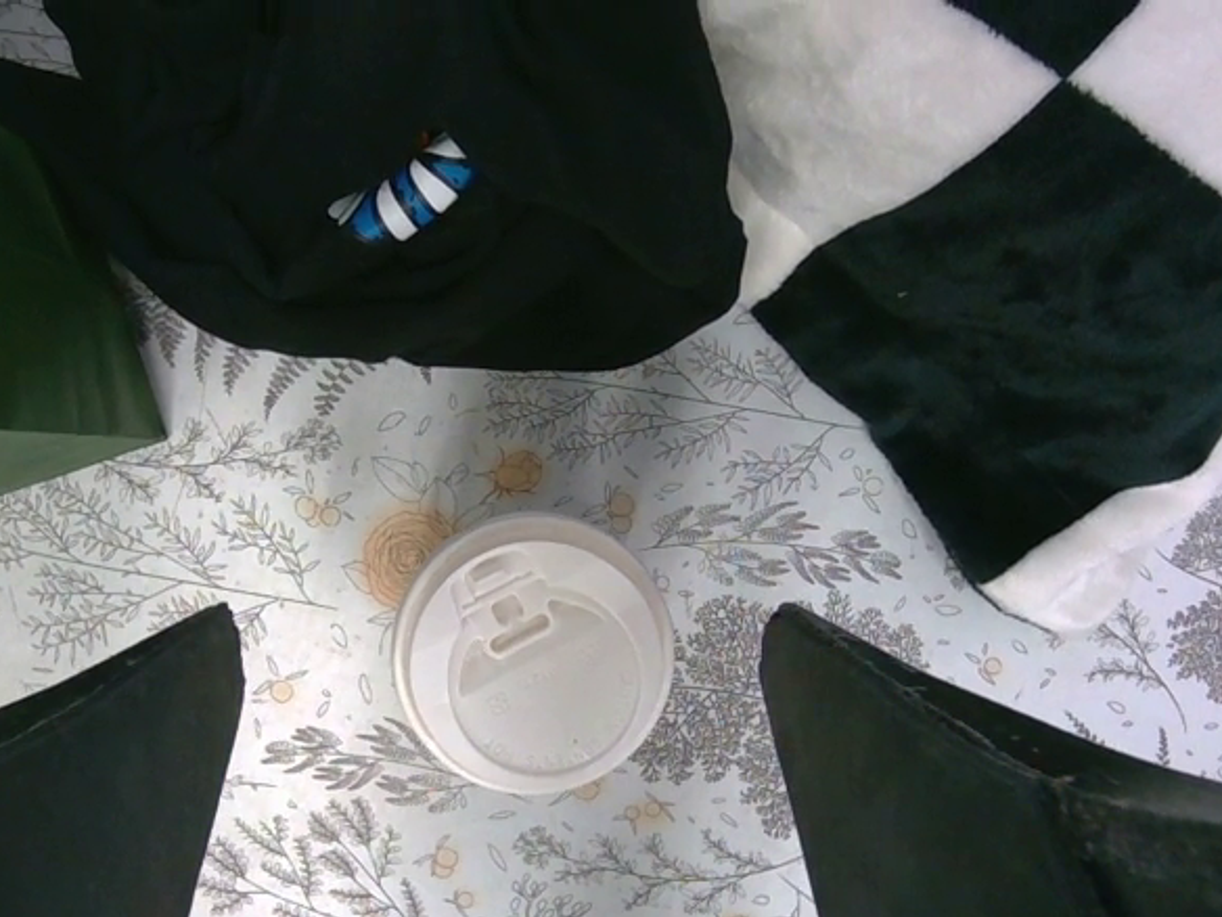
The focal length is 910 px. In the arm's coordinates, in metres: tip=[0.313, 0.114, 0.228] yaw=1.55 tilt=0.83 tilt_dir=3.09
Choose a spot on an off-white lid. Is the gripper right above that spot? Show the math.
Off-white lid: at (536, 637)
Where the gripper would land: (493, 554)
Error right in the picture ~ 0.013 m
Error up in the picture ~ -0.026 m
Picture right, in the arm's axes = (cos(yaw), sin(yaw)) = (cos(1.55), sin(1.55)) = (0.021, 1.000)
Picture up, in the arm's axes = (-sin(yaw), cos(yaw)) = (-1.000, 0.021)
Move = error right * picture right + error up * picture up = 0.013 * (0.021, 1.000) + (-0.026) * (-1.000, 0.021) = (0.026, 0.012) m
New position = tip + move = (0.313, 0.114) + (0.026, 0.012) = (0.339, 0.126) m
Distance to move = sqrt(0.026**2 + 0.012**2) = 0.029 m
Lined up (within 0.02 m)? 0.029 >= 0.02, so no
